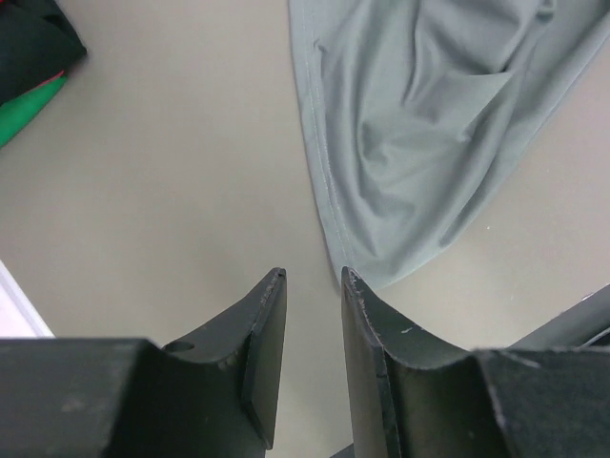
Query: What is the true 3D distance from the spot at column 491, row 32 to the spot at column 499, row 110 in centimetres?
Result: Approx. 6.1 cm
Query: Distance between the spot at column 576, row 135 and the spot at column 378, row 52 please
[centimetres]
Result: Approx. 17.0 cm
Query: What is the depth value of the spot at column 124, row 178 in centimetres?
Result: Approx. 35.9 cm
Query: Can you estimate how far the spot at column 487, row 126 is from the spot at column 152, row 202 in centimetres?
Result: Approx. 30.6 cm
